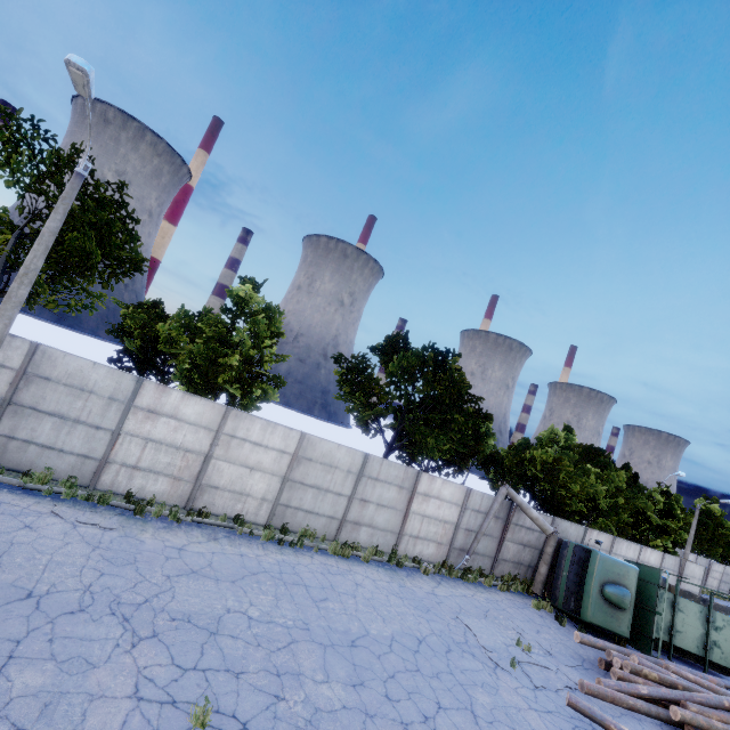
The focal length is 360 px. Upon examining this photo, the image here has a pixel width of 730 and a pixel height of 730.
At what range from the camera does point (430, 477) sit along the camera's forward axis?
54.4ft

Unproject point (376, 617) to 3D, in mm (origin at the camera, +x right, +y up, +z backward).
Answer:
(341, -7187, -10383)

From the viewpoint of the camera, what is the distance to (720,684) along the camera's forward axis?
41.7 ft

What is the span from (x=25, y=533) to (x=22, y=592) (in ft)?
7.18

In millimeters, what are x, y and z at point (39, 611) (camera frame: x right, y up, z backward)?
(-5716, -4334, -6406)

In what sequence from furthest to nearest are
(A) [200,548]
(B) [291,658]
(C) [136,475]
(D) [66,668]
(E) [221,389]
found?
1. (E) [221,389]
2. (C) [136,475]
3. (A) [200,548]
4. (B) [291,658]
5. (D) [66,668]

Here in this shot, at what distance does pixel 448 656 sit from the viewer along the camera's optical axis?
387 inches

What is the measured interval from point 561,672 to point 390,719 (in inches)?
294

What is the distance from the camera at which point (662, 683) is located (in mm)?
11484

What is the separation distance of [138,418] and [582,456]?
33.9m

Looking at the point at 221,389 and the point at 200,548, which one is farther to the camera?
the point at 221,389

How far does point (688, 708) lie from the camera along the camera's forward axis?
35.0 ft

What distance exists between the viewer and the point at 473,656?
10305mm

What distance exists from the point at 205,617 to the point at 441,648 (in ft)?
21.2

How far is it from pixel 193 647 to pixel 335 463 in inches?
320

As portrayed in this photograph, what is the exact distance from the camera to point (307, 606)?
9641mm

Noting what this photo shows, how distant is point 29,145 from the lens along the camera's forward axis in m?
12.5

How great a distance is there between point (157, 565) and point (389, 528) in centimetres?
941

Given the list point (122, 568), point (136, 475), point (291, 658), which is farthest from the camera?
point (136, 475)

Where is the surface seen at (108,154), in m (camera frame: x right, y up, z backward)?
(-51.48, 42.31, -73.38)

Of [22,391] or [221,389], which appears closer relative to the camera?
[22,391]

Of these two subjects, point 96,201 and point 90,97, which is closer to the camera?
point 90,97

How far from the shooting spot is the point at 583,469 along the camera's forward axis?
82.0 feet
